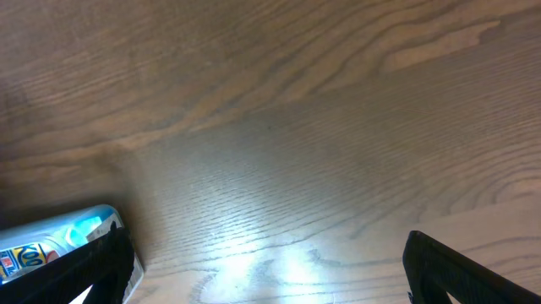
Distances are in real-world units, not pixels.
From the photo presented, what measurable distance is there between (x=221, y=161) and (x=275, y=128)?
0.073m

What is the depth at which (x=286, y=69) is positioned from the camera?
0.291 metres

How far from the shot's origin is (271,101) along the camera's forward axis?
30.0 cm

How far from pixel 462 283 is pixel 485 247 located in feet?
1.119

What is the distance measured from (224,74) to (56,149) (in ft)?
0.736

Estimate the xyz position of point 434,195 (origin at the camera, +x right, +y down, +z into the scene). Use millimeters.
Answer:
(191, 51, 312)

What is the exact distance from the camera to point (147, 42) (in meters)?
0.293

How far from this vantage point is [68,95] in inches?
12.21

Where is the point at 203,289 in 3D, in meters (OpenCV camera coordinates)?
(-0.085, 0.181, 0.357)

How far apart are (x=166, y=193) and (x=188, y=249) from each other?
77 mm

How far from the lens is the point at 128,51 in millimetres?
296

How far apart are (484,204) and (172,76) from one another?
382 mm

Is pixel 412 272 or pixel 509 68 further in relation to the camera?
pixel 509 68

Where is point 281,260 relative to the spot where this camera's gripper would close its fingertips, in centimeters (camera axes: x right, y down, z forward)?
(1.7, 10.2, 24.6)

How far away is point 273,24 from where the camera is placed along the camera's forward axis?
282 mm

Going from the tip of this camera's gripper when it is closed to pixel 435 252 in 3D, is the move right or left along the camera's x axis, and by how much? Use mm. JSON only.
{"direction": "right", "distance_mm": 49}

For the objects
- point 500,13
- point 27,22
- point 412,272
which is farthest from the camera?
point 27,22

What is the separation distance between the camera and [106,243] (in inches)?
3.20

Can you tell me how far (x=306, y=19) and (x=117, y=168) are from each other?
272 mm

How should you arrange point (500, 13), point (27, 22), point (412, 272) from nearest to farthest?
point (412, 272) → point (500, 13) → point (27, 22)

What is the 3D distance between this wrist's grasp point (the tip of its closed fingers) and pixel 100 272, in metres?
0.051

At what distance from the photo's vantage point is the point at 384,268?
0.336 meters

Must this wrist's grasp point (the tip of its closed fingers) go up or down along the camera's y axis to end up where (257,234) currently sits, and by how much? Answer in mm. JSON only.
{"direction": "down", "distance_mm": 67}

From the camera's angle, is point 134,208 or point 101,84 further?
point 134,208

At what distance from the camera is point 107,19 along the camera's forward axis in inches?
11.42

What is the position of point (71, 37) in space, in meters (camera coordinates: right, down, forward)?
(-0.214, -0.124, 0.296)

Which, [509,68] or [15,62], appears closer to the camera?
[509,68]
